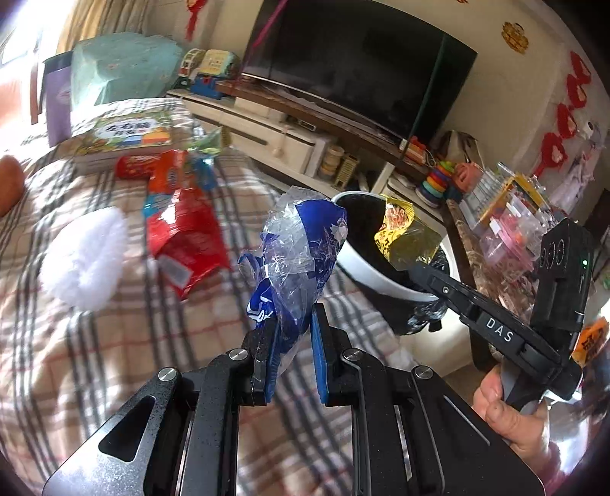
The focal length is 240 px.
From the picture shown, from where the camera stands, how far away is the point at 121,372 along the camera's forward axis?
4.47 inches

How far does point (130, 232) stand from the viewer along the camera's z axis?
0.634ft

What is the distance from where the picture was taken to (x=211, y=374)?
6.5 centimetres

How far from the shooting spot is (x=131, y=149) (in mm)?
250

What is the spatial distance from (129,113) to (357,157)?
3.688ft

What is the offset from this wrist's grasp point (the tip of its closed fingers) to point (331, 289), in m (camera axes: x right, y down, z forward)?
(0.037, 0.003, 0.099)

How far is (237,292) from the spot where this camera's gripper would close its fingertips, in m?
0.080

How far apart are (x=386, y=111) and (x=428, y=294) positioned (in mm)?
1117

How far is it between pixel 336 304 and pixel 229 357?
15.4 centimetres

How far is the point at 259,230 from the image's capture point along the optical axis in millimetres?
257

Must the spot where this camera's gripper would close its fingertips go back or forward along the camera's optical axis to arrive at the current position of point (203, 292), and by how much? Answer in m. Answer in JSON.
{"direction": "forward", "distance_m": 0.054}

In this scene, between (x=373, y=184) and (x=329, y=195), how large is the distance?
254 mm

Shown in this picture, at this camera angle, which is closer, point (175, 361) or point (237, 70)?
point (175, 361)

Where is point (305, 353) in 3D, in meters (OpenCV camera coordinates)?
(0.010, 0.082, 0.178)

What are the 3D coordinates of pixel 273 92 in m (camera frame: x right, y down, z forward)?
(-0.114, -0.906, 1.122)

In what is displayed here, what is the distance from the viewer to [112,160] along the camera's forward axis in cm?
23.7

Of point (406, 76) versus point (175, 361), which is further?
point (406, 76)

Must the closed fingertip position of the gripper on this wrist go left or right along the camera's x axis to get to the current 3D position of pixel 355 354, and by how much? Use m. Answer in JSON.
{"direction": "right", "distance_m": 0.022}

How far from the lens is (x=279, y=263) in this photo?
111mm

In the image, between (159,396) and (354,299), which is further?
(354,299)

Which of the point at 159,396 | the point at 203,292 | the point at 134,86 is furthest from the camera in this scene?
the point at 134,86

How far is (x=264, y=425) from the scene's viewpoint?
0.127 metres

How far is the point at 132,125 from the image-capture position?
295mm

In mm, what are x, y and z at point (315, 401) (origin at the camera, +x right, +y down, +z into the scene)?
(17, 114, 152)

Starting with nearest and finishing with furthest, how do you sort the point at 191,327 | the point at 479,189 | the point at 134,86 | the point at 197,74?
the point at 191,327
the point at 479,189
the point at 134,86
the point at 197,74

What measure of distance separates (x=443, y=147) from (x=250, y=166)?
1220 millimetres

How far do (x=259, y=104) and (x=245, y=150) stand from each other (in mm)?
280
